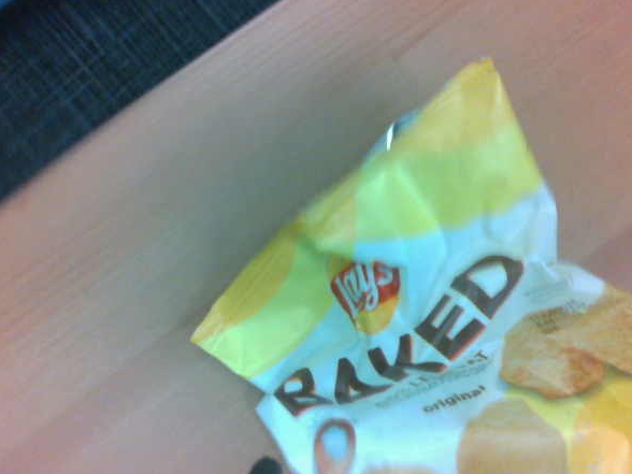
### Please identify which of point (138, 260) and point (448, 309) is nearest the camera.
Point (448, 309) is closer.

### Looking at this photo, what's the depth of the bag at (436, 333)?
Somewhere near 7.3in.

### Work out how far point (360, 45) is from the camera's viewpoint.
The depth is 8.9in.

